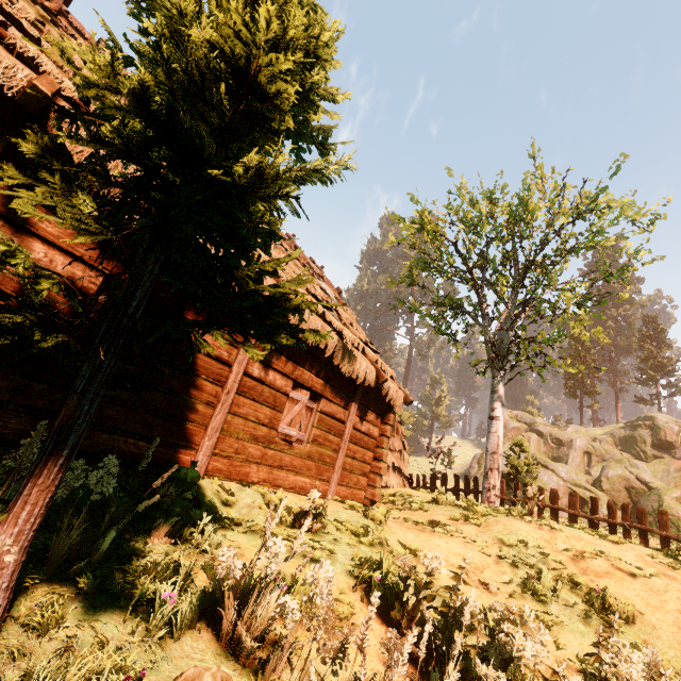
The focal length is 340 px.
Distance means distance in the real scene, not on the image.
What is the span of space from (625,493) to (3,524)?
37620 mm

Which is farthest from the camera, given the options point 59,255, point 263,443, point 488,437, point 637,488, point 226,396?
point 637,488

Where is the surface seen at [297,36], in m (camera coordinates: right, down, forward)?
(-0.27, -1.91, 2.14)

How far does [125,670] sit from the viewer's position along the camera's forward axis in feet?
6.89

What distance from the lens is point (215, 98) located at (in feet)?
5.64

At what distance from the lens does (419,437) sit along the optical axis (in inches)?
2884

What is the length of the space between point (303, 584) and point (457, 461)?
220ft

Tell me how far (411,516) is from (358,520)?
3105mm

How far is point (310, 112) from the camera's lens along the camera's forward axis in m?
2.95

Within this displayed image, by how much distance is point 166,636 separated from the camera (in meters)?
2.64

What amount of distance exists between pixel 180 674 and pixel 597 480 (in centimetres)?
3622

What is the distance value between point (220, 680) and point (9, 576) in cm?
146

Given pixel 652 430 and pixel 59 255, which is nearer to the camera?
pixel 59 255

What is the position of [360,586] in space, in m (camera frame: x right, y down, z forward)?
(0.25, 3.12, 4.31)

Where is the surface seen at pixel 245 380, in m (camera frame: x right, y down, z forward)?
(-1.78, 0.75, 6.37)

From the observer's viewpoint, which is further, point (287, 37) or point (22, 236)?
point (22, 236)

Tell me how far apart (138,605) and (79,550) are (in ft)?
2.33

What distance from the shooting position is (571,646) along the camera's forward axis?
4.55 meters

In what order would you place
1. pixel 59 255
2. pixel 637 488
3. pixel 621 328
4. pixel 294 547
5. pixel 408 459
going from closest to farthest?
pixel 294 547 < pixel 59 255 < pixel 408 459 < pixel 637 488 < pixel 621 328

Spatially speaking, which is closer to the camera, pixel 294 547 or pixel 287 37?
pixel 287 37

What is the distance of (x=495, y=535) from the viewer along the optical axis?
7.28 m

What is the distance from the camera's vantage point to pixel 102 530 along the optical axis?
2.91m

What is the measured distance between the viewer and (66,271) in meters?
4.16
